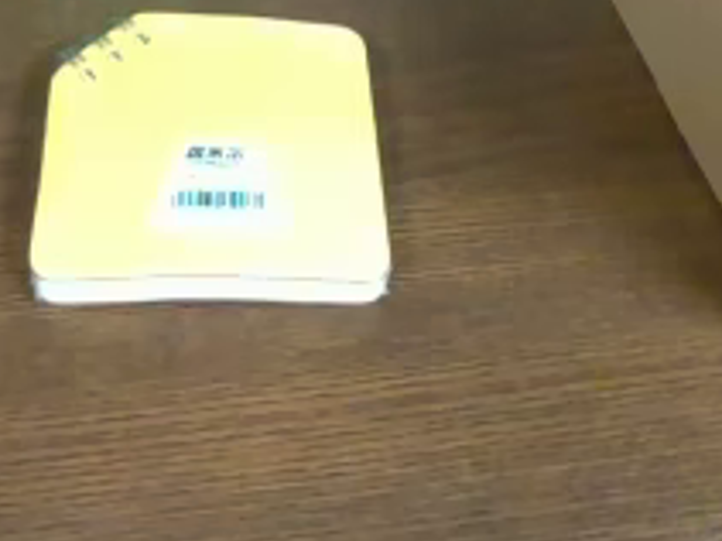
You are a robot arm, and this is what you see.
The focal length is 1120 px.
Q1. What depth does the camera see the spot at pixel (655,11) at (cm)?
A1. 30.2 centimetres.

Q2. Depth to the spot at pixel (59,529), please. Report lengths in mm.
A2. 224 millimetres.

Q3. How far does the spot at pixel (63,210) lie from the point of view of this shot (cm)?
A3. 24.9 centimetres.

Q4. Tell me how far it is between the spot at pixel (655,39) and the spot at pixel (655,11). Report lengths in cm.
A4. 0.8 centimetres.

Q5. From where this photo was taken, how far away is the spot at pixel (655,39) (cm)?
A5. 30.4 centimetres.

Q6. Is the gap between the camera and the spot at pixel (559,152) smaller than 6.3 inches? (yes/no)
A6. No.

